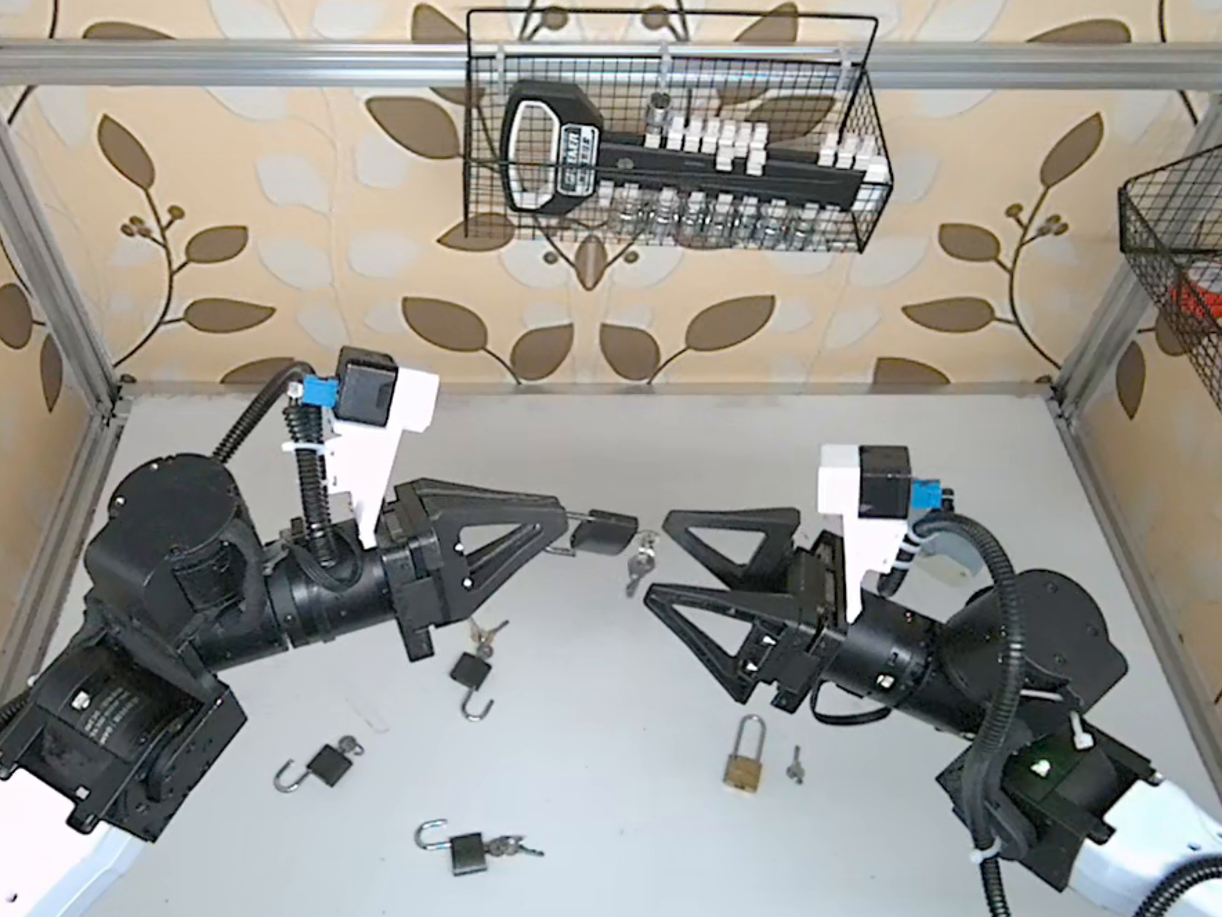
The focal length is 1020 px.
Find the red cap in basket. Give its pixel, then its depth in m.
(1213, 289), 0.892 m
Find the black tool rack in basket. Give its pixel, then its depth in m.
(676, 172), 0.865 m
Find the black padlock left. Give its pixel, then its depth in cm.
(326, 765), 93.2 cm
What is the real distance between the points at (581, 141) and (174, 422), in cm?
63.5
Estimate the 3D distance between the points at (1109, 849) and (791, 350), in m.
0.793
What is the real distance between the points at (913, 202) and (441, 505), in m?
0.780
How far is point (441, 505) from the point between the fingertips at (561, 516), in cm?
7.2
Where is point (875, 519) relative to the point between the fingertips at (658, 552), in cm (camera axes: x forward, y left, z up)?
-6.3, -10.3, 2.1
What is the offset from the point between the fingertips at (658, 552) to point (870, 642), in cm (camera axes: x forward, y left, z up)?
-3.1, -11.2, -4.7
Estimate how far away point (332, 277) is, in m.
1.143
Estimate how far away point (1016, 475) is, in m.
1.157
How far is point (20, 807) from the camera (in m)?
0.441
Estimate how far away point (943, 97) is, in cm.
98.0
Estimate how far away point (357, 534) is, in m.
0.497
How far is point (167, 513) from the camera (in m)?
0.439
